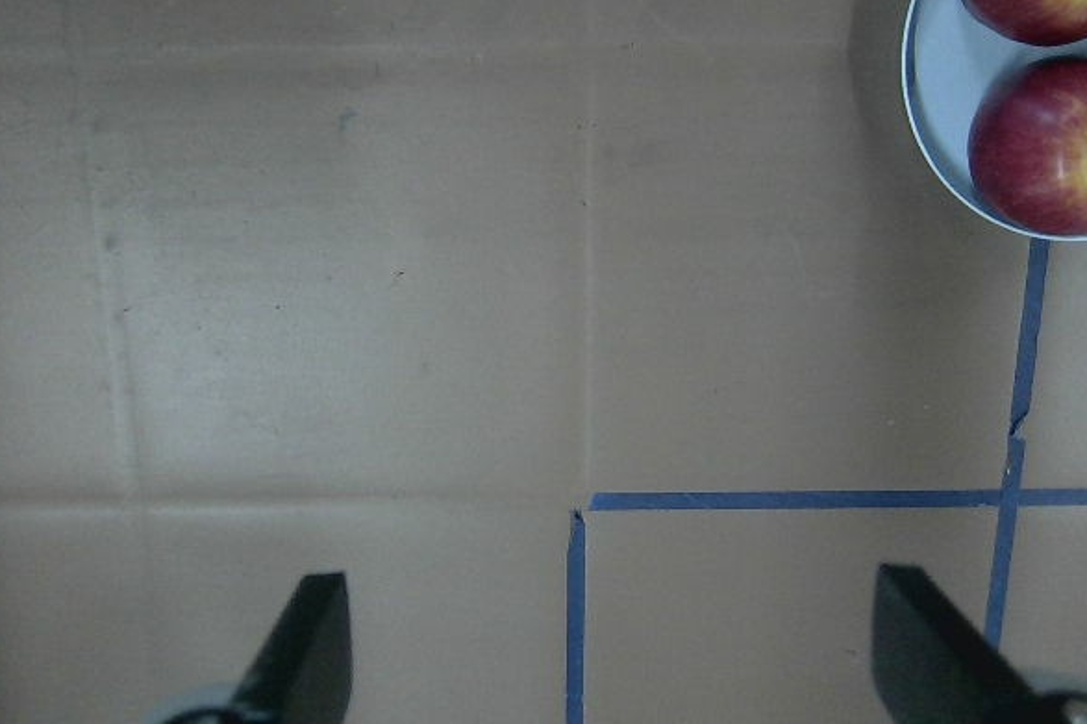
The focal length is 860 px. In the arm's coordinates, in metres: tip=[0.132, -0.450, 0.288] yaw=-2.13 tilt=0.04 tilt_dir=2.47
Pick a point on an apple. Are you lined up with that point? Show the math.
Apple: pixel (1050, 130)
Spot straight below the gripper: (569, 309)
Gap right in the picture: about 0.203 m
Gap up in the picture: about 0.086 m
Picture right, in the arm's axes = (cos(yaw), sin(yaw)) = (cos(-2.13), sin(-2.13)) = (-0.531, -0.848)
Picture up, in the arm's axes = (-sin(yaw), cos(yaw)) = (0.848, -0.531)
Move = gap right * picture right + gap up * picture up = 0.203 * (-0.531, -0.848) + 0.086 * (0.848, -0.531) = (-0.035, -0.218) m
Goal = tip + move = (0.132, -0.450) + (-0.035, -0.218) = (0.097, -0.668) m
Length of the move = sqrt((-0.035)^2 + (-0.218)^2) = 0.221 m
Lined up (within 0.02 m)? 0.221 >= 0.02, so no
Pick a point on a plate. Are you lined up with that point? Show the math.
Plate: pixel (952, 58)
Spot straight below the gripper: (569, 309)
Gap right in the picture: about 0.185 m
Gap up in the picture: about 0.123 m
Picture right, in the arm's axes = (cos(yaw), sin(yaw)) = (cos(-2.13), sin(-2.13)) = (-0.531, -0.848)
Picture up, in the arm's axes = (-sin(yaw), cos(yaw)) = (0.848, -0.531)
Move = gap right * picture right + gap up * picture up = 0.185 * (-0.531, -0.848) + 0.123 * (0.848, -0.531) = (0.006, -0.222) m
Goal = tip + move = (0.132, -0.450) + (0.006, -0.222) = (0.138, -0.672) m
Length of the move = sqrt(0.006^2 + (-0.222)^2) = 0.222 m
Lined up (within 0.02 m)? 0.222 >= 0.02, so no
